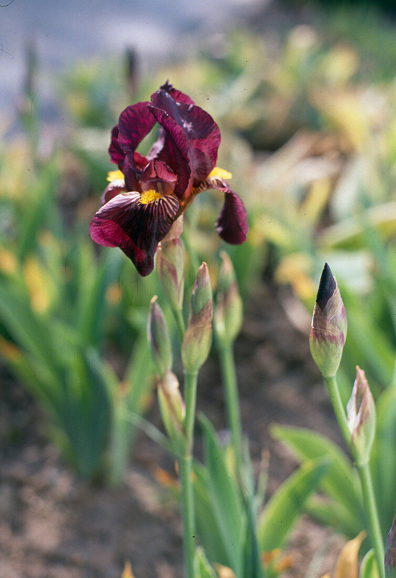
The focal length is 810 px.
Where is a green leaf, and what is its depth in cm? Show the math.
Location: (224, 498)
Edge pixels: (205, 417), (239, 573)
Span in the image = √((239 − 205)² + (573 − 417)²) = 160 px
Actual span ≈ 10.0 cm
Depth = focal length × actual span / span in the image = 810 × 10.0 / 160 = 50.6 cm
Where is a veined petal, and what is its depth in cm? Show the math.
Location: (193, 132)
Edge pixels: (165, 90), (213, 166)
Span in the image = √((213 − 165)² + (166 − 90)²) = 90 px
Actual span ≈ 4.7 cm
Depth = focal length × actual span / span in the image = 810 × 4.7 / 90 = 42.3 cm
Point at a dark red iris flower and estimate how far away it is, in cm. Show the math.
Location: (162, 177)
Edge pixels: (138, 271), (187, 96)
Span in the image = √((187 − 138)² + (271 − 96)²) = 182 px
Actual span ≈ 9.4 cm
Depth = focal length × actual span / span in the image = 810 × 9.4 / 182 = 41.8 cm
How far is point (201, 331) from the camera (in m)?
0.42
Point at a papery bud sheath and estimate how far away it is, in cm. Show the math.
Location: (327, 325)
Edge pixels: (326, 376), (327, 265)
Span in the image = √((327 − 326)² + (376 − 265)²) = 111 px
Actual span ≈ 5.5 cm
Depth = focal length × actual span / span in the image = 810 × 5.5 / 111 = 40.1 cm
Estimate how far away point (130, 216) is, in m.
0.40
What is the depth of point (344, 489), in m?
0.59
